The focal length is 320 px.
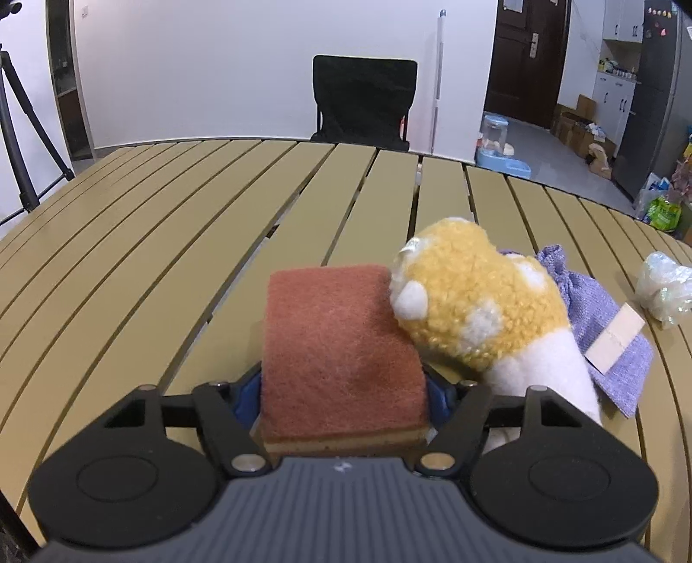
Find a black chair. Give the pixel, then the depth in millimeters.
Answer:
(363, 99), 974 millimeters

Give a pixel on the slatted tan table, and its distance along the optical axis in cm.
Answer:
(173, 260), 24.0 cm

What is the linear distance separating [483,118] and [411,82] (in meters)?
0.783

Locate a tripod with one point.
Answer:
(11, 136)

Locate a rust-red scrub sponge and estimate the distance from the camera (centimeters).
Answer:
(342, 346), 13.1 centimeters

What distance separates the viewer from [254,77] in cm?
141.6

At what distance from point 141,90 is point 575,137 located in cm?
383.7

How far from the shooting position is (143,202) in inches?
12.58

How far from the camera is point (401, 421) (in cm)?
11.1

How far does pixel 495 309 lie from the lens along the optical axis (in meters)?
0.123

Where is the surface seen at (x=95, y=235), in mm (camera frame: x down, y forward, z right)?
(-59, 271, -270)

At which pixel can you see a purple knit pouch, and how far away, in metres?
[606, 311], 0.183 metres

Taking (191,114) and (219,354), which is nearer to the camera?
(219,354)

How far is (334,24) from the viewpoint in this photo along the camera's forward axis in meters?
1.154

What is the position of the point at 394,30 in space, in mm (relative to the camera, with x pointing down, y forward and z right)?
(-1193, 1123, 229)

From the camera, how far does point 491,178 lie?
0.374 m

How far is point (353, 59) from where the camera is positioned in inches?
35.31

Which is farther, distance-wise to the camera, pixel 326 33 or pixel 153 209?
pixel 326 33

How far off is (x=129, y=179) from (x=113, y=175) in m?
0.062

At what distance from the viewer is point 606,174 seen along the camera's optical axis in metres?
2.002

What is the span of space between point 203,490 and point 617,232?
0.476 metres
